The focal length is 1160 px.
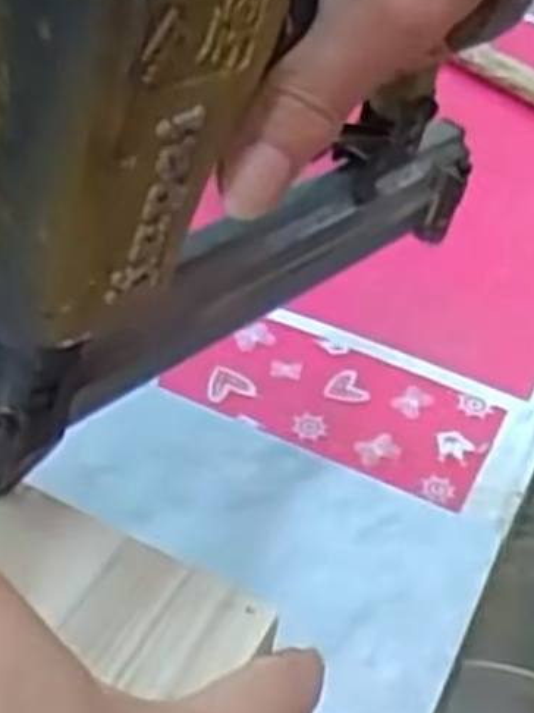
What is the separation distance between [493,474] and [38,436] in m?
0.265

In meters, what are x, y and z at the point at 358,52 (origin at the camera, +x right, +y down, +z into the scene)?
(0.020, -0.067, 0.249)

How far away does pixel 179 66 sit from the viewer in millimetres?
204

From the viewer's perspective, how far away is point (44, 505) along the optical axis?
0.299 m

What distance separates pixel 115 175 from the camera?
0.689 ft

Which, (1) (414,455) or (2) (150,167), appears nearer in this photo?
(2) (150,167)

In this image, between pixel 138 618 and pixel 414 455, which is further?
pixel 414 455

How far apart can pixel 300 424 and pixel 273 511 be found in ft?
0.197

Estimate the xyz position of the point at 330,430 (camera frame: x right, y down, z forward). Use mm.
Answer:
(27, 31, 505)

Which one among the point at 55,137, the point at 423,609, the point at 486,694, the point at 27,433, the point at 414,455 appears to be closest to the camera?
the point at 55,137

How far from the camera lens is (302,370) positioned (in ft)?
1.750

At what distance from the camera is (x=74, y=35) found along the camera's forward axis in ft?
0.617

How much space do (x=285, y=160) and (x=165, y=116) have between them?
0.056 m

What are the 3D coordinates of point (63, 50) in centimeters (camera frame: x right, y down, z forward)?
(-3.4, -5.1, 19.1)

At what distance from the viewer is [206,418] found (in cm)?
48.9

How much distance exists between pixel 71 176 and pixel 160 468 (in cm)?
26.8

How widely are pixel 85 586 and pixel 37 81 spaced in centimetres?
13.4

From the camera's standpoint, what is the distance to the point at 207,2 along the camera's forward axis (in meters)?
0.198

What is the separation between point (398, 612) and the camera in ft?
1.410

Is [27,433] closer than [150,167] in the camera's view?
No

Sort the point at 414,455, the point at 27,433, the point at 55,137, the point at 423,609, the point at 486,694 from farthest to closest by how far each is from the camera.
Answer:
the point at 486,694
the point at 414,455
the point at 423,609
the point at 27,433
the point at 55,137

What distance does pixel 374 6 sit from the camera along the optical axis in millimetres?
244

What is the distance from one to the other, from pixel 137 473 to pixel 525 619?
0.922 m
